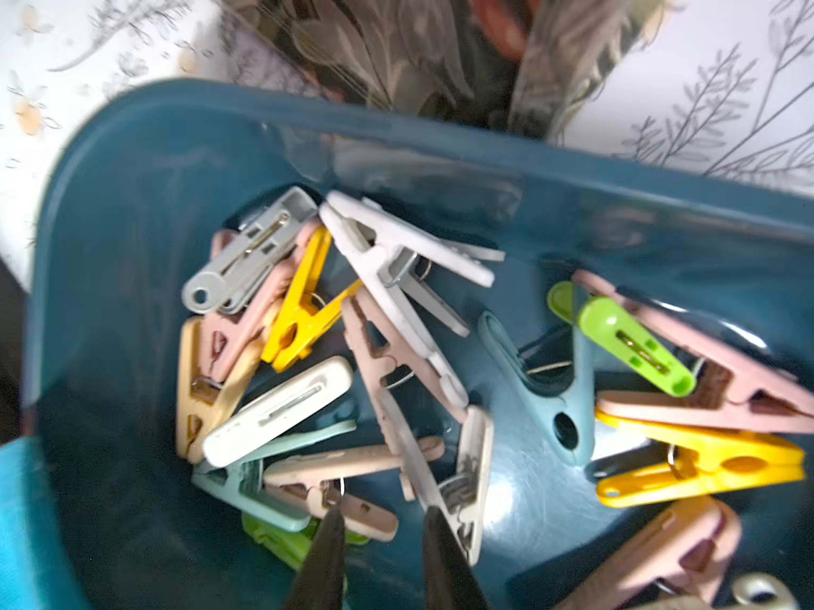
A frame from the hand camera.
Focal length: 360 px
[request] distance camera the pale clothespin at (301, 477)
Report lengths in centimeters. No need to be exact. Number only.
[reply] 14
[request] How much distance separates the camera from the white pin at (294, 399)? Report lengths in centimeters. No need to be exact. Number only.
[reply] 13
